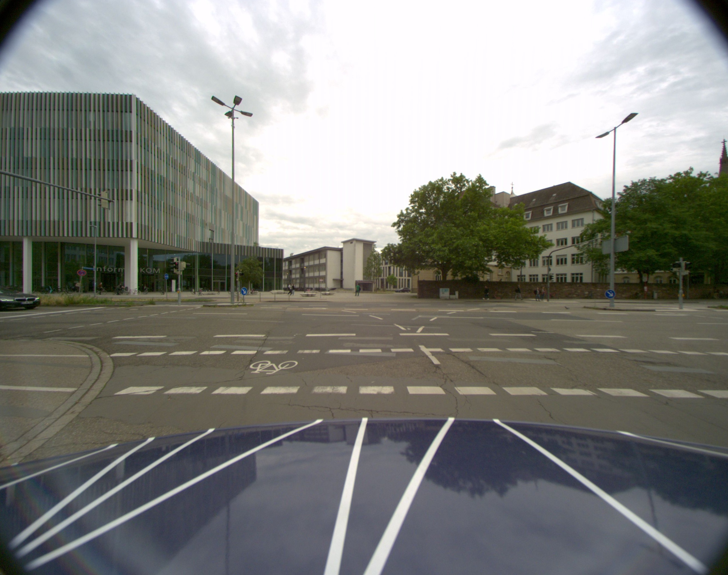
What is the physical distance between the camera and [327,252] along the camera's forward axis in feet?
212

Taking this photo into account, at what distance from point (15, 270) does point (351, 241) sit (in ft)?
186

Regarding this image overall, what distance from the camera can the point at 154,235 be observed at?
39.1 metres

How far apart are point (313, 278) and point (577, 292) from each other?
194 feet

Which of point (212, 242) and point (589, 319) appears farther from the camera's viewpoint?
point (212, 242)

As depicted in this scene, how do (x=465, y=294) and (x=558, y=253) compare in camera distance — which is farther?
(x=558, y=253)

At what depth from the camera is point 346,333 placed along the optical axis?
8670 mm

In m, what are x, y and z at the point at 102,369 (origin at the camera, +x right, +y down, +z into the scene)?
(-5.44, 1.63, 5.28)

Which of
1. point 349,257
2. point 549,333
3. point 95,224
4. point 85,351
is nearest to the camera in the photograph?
point 85,351

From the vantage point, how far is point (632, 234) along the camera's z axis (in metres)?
33.4

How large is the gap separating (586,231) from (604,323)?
42.5m

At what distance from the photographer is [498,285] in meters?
33.6

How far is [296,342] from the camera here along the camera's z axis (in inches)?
296

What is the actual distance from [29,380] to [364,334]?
697 cm

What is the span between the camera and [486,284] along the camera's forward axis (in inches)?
1258

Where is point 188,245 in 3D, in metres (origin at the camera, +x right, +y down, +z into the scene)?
(-32.43, -8.21, 46.70)

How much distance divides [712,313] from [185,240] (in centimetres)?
6137

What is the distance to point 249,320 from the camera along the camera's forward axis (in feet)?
39.6

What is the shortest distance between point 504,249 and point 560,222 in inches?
1191

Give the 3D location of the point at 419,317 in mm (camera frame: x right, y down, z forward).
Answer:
(2669, 1325, 12573)

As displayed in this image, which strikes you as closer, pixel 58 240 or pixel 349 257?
pixel 58 240

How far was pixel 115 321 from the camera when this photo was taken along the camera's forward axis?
1176 centimetres

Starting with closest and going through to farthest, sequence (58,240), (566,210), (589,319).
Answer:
(589,319) → (58,240) → (566,210)
